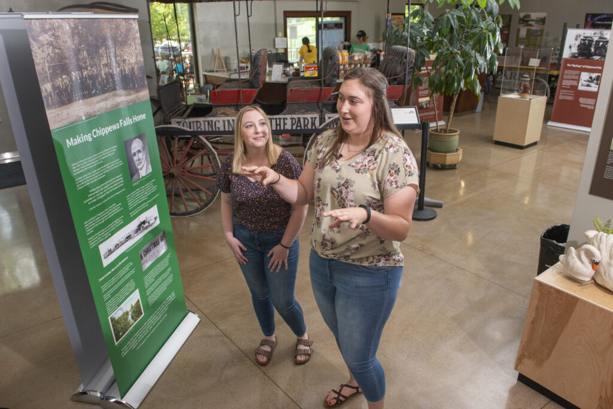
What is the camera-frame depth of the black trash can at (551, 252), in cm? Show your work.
Edge pixels: (568, 224), (537, 275)
True size parallel to the image plane ~ 40.5 cm
Size in pixels = sqrt((568 - 537)**2 + (275 - 224)**2) = 60 px
Focal length ~ 440 px
Distance = focal length * true size / size in pixels = 440 * 40.5 / 60 = 297.0 cm
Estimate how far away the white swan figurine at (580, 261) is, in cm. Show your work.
Edge pixels: (559, 259), (601, 258)
True size parallel to the image plane ~ 21.1 cm
Size in pixels = sqrt((601 - 559)**2 + (259 - 258)**2) = 42 px
Distance = focal length * true size / size in pixels = 440 * 21.1 / 42 = 221.0 cm
